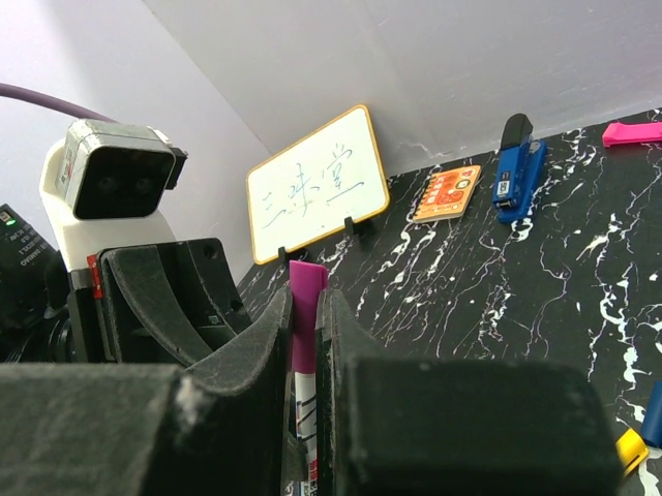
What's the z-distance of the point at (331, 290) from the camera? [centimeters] Approximately 13.9cm.
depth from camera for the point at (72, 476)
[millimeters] Approximately 29mm.
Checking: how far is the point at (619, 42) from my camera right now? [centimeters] Approximately 45.8cm.
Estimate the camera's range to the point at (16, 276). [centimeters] Approximately 21.0cm.
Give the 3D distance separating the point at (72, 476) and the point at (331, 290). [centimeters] Approximately 11.2cm.
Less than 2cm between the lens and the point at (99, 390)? No.
